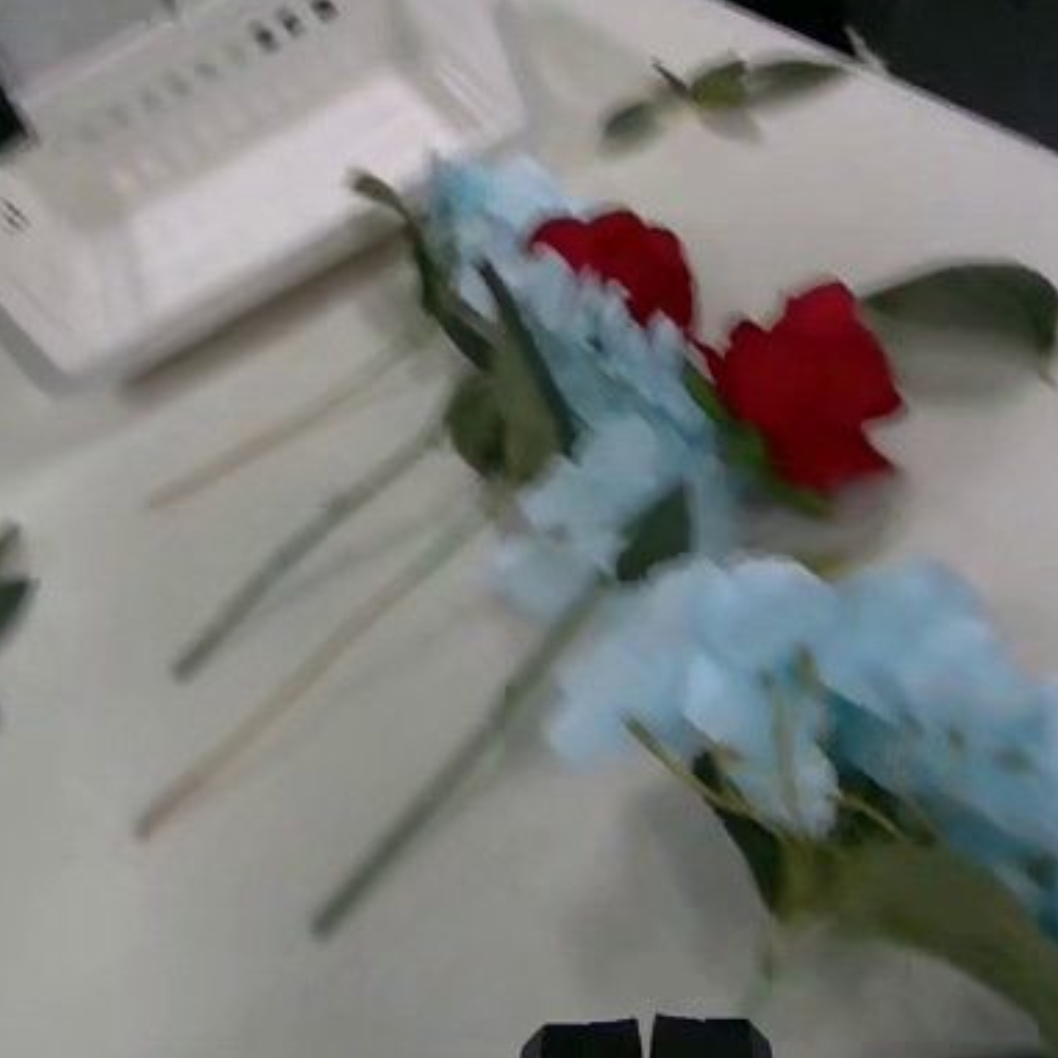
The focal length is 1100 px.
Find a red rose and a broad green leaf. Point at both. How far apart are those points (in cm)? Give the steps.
Red rose: pixel (651, 270), depth: about 47.8 cm
Broad green leaf: pixel (1012, 301), depth: about 47.9 cm
Difference in the image plane: about 15.9 cm
Depth difference = 47.9 - 47.8 = 0.1 cm
Total distance = sqrt(difference in the image plane^2 + depth difference^2) = sqrt(15.9^2 + 0.1^2) = 15.9 cm
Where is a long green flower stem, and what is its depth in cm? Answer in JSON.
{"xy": [520, 690], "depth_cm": 44.3}
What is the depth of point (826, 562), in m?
0.422
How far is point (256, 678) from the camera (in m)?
0.496
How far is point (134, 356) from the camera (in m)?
0.666
